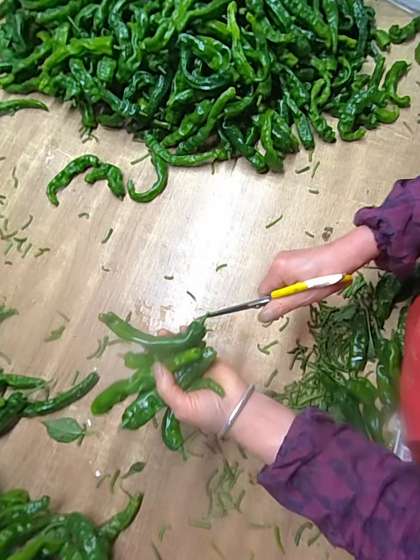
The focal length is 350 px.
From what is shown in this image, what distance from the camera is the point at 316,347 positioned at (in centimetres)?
51.3

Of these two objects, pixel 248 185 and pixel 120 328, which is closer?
pixel 120 328

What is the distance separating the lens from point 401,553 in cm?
28.6

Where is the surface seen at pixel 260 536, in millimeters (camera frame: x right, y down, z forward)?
(71, 328, 474)

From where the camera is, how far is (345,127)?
1.871ft

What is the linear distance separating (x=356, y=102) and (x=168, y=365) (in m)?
0.522

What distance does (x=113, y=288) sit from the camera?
1.892ft

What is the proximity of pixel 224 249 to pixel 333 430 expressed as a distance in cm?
31.3

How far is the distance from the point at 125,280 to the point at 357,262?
367mm

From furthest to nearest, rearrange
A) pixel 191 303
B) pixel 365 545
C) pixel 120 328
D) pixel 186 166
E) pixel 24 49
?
pixel 24 49 → pixel 186 166 → pixel 191 303 → pixel 120 328 → pixel 365 545

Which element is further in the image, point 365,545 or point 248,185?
point 248,185

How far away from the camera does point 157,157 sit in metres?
0.602

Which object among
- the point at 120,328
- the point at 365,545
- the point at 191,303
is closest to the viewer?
the point at 365,545

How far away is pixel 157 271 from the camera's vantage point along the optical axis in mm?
575

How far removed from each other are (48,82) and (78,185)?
195mm

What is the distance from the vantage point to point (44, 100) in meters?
0.682

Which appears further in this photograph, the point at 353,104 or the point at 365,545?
the point at 353,104

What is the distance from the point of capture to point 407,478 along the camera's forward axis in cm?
31.8

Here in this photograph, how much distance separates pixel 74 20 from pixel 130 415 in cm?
65.6

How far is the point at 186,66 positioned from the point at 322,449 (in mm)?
554

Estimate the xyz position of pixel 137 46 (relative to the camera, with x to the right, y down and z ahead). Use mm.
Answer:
(-116, -390, 560)

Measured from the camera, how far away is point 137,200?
23.97 inches

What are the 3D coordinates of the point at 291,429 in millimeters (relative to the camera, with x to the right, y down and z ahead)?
(87, 151, 364)
